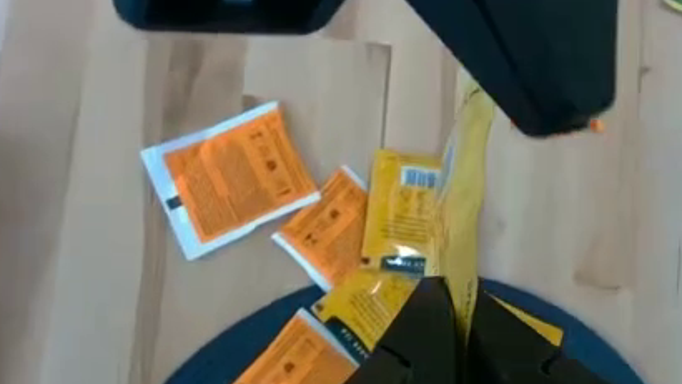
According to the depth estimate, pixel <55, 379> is 12.0 in from the camera.
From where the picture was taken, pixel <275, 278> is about 12.6 in away.
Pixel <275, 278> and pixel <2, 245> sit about 5.7 in from each other.
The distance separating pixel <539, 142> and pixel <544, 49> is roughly 11.8 in.
